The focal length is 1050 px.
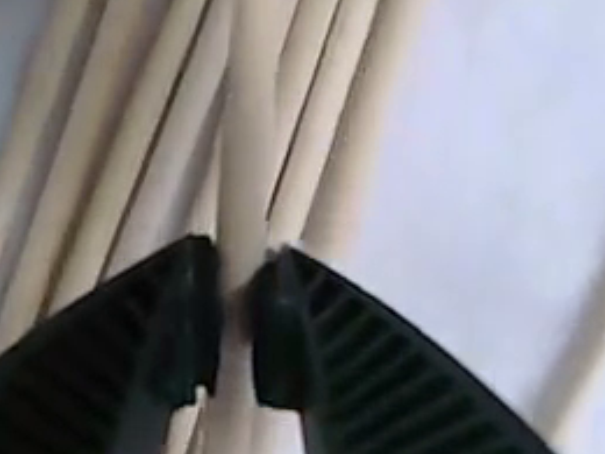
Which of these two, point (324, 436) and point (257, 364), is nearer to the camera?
point (324, 436)

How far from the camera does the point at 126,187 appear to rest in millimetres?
165

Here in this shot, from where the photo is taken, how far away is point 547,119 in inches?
6.35

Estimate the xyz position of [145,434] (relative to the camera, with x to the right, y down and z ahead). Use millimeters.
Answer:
(-17, 22, 112)

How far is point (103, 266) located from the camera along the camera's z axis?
16.9cm

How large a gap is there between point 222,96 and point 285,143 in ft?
0.041

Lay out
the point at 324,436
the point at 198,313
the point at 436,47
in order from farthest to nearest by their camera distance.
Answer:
the point at 436,47 > the point at 198,313 > the point at 324,436

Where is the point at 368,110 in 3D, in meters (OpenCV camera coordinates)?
(0.010, -0.018, 0.162)

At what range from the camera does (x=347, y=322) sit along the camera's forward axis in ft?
0.402

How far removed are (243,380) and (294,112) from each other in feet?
0.145

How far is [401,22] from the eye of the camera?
160mm

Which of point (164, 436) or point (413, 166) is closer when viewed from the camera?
point (164, 436)

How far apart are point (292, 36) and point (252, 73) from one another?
32 mm

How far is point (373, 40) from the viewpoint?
161mm

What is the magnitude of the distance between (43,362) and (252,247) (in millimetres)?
35

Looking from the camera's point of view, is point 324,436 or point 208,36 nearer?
point 324,436

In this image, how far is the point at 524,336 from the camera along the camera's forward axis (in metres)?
0.166

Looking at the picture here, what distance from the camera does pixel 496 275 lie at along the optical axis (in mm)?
165

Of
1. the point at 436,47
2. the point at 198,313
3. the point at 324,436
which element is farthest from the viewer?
the point at 436,47

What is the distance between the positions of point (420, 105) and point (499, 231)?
2.3cm

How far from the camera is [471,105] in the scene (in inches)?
6.36

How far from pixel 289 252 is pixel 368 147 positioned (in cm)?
3.3

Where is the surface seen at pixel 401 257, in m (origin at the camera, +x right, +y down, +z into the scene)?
(0.016, 0.005, 0.166)
